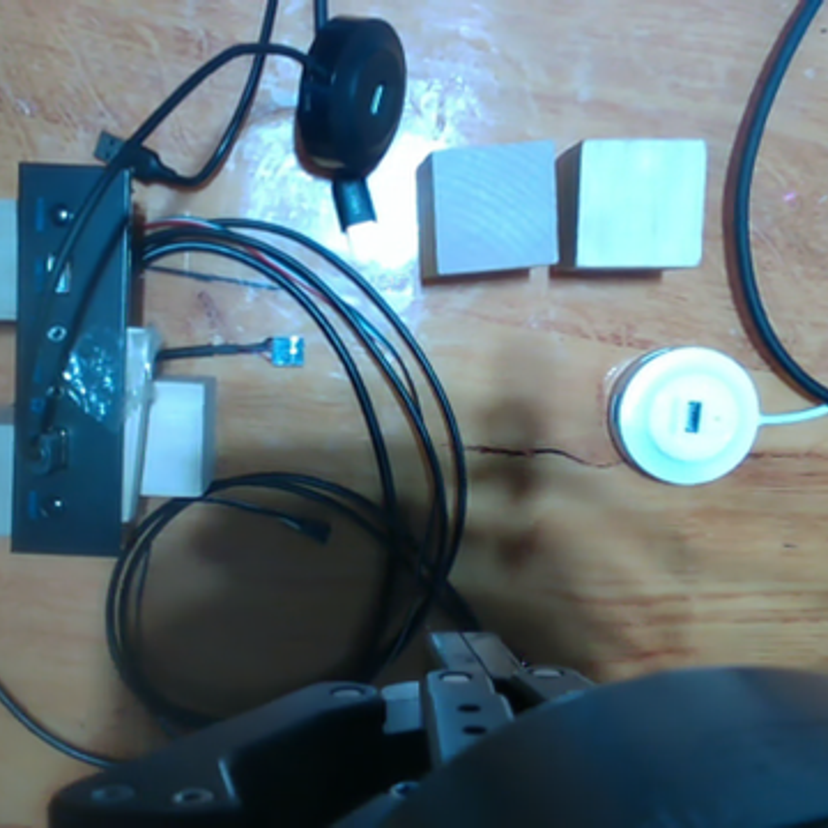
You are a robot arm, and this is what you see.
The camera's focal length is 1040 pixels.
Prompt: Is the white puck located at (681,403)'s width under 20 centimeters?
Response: Yes.

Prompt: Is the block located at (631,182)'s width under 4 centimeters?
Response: No.

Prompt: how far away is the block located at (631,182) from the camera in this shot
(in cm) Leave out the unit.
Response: 41.3

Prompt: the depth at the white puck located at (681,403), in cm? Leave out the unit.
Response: 44.8

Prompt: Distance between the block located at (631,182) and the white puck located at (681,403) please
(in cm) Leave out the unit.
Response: 10.0

